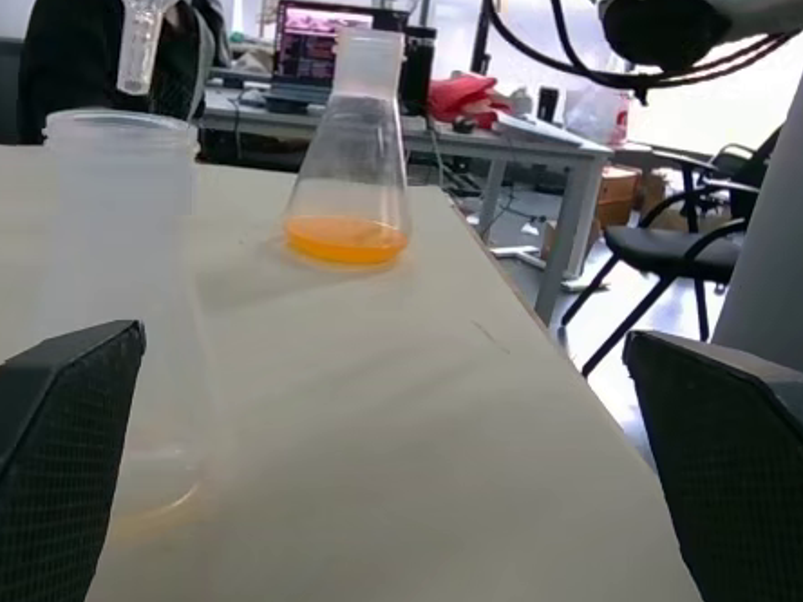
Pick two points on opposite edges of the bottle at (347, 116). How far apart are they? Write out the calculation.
True size ≈ 16.1 cm
Edges: (347, 29), (347, 263)
Size in pixels = 263 - 29 = 234 px
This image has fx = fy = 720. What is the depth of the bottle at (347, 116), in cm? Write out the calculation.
Depth = focal length · true size / size in pixels = 720 · 16.1 / 234 = 49.5 cm
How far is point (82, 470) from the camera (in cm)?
7.8
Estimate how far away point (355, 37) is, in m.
0.47
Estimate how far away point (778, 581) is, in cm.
6.9
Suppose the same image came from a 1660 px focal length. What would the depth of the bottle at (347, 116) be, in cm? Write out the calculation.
Depth = focal length · true size / size in pixels = 1660 · 16.1 / 234 = 114.2 cm
